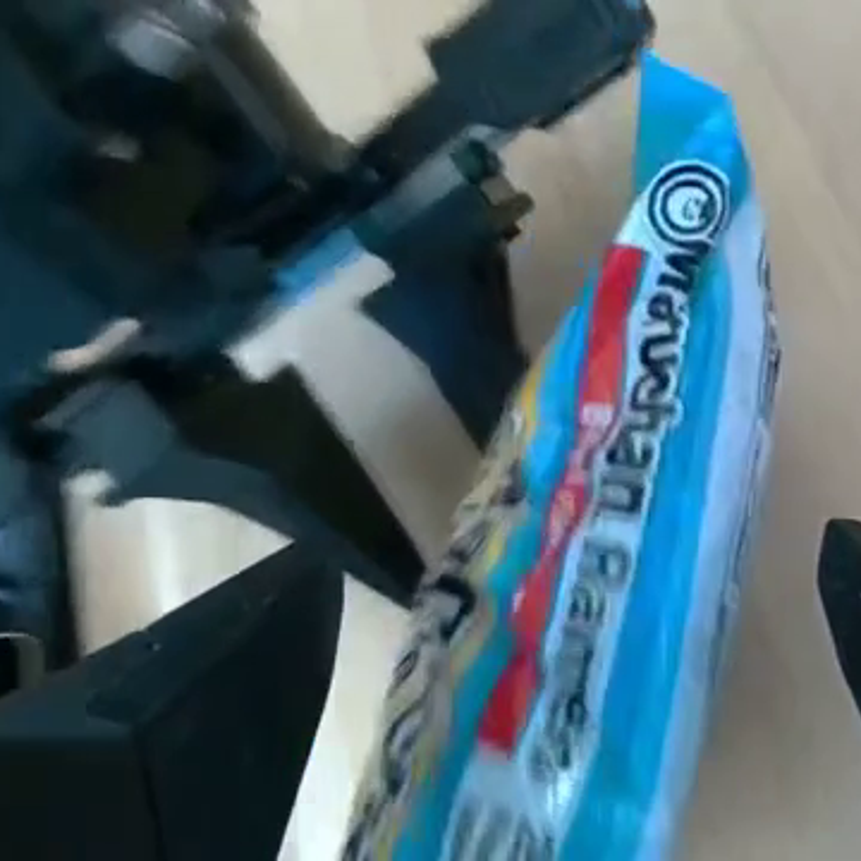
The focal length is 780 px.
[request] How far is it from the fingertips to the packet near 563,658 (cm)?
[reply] 3.1 cm away.
